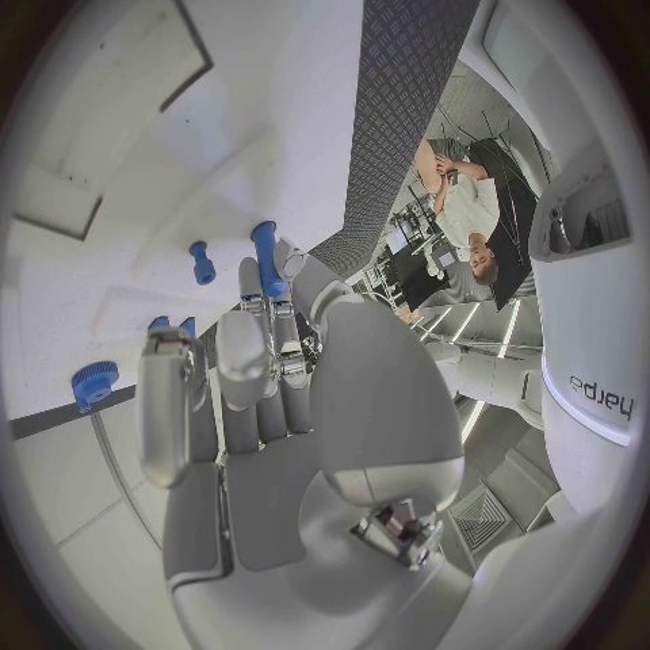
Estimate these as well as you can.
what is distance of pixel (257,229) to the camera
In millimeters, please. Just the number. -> 125
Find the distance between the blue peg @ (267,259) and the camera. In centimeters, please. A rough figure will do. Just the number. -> 12
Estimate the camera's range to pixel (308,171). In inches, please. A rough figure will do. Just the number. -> 4
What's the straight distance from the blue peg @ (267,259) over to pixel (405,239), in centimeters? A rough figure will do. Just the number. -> 254
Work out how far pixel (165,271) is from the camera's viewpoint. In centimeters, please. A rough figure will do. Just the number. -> 10
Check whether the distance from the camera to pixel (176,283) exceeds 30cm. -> Nope.
